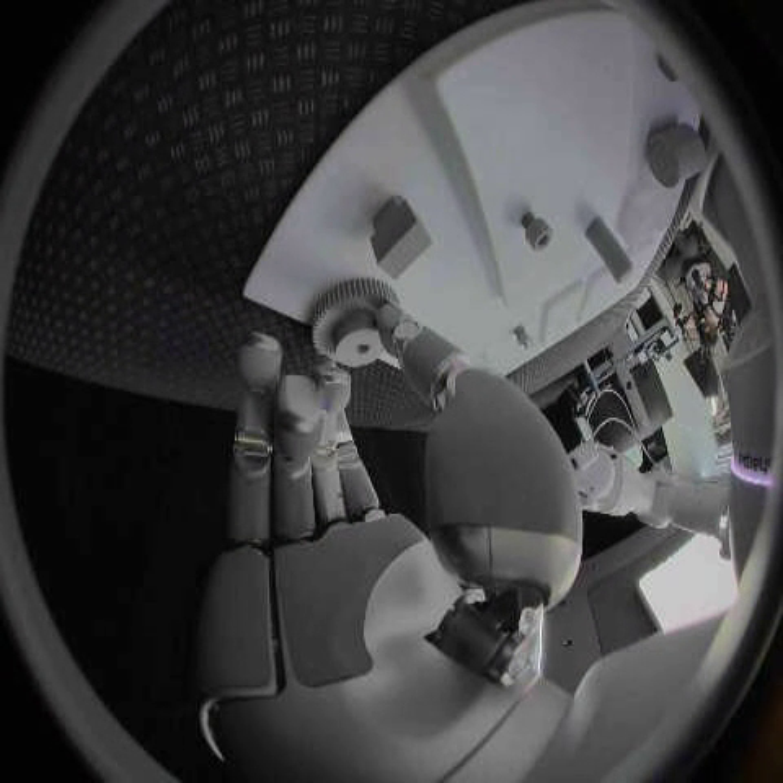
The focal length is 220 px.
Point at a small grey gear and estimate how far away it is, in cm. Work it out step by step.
Pixel: (354, 297)
Edges: (313, 340), (379, 280)
Span in the image = √((379 − 313)² + (340 − 280)²) = 89 px
True span ≈ 5.0 cm
Depth = focal length × true span / span in the image = 220 × 5.0 / 89 = 12.4 cm
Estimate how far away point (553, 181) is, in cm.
7.1
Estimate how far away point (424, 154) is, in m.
0.070
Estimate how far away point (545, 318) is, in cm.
21.2
